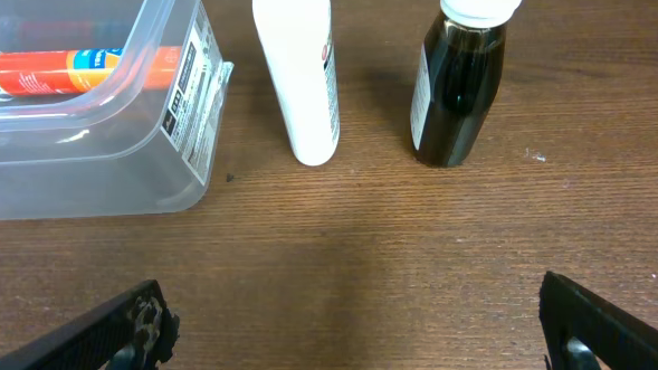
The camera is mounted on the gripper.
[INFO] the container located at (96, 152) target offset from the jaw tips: 9.5 cm left, then 1.8 cm up, then 5.9 cm forward.
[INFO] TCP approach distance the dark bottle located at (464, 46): 8.1 cm.
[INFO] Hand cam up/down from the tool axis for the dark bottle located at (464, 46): Up.
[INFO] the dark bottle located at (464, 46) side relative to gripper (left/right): Right.
